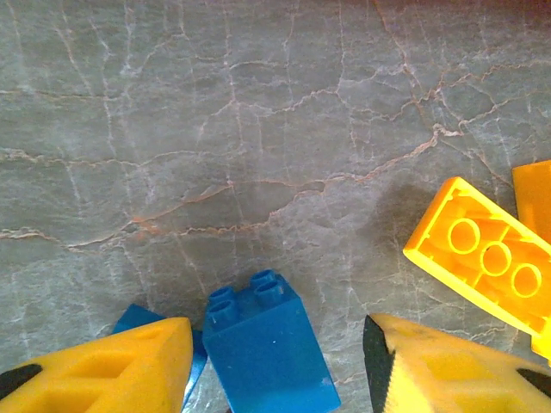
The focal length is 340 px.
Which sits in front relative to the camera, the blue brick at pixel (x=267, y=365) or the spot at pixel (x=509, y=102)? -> blue brick at pixel (x=267, y=365)
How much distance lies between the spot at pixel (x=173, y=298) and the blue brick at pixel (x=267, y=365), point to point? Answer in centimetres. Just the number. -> 4.7
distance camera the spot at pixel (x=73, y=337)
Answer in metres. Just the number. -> 0.122
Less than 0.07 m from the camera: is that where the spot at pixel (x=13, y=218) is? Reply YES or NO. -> NO
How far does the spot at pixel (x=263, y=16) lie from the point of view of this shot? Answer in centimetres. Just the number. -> 12.8
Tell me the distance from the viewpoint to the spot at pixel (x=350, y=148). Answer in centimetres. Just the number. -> 13.6
